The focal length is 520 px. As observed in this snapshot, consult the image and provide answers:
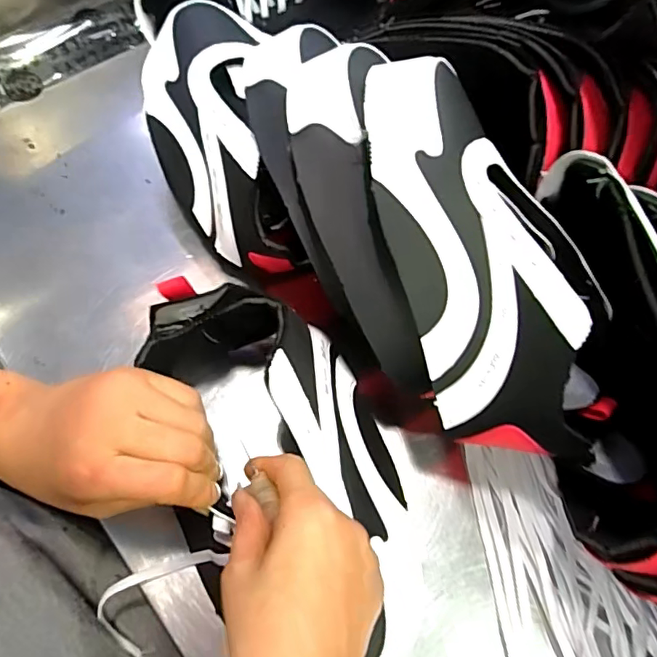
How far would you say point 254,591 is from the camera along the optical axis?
21.6 cm

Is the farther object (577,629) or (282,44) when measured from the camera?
(282,44)

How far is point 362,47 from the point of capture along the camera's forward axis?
1.042ft

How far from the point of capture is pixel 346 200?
0.973 feet

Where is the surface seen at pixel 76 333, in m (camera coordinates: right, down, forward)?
(-0.200, 0.004, 0.409)

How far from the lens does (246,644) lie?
8.03 inches

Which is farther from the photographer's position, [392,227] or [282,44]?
[282,44]

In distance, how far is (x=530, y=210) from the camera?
1.003ft

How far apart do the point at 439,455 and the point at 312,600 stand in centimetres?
19.6

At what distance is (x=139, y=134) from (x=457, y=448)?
15.22 inches

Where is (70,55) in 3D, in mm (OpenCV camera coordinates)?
(-254, -270, 509)

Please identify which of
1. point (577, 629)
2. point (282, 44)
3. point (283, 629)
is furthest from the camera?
point (282, 44)

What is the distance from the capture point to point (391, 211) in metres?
0.280

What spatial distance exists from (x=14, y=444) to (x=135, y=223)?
228mm

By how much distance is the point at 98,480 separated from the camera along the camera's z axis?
23.9 centimetres

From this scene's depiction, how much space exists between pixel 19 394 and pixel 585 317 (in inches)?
12.13

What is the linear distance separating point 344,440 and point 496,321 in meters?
0.114

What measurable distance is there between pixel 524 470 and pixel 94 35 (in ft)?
1.833

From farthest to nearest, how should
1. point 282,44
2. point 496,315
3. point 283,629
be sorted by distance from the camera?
point 282,44 → point 496,315 → point 283,629

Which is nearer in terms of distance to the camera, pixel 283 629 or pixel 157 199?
pixel 283 629

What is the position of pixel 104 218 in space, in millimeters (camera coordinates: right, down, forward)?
(-191, -94, 439)

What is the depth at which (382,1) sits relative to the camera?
1.526ft

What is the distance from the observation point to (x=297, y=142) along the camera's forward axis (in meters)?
0.309
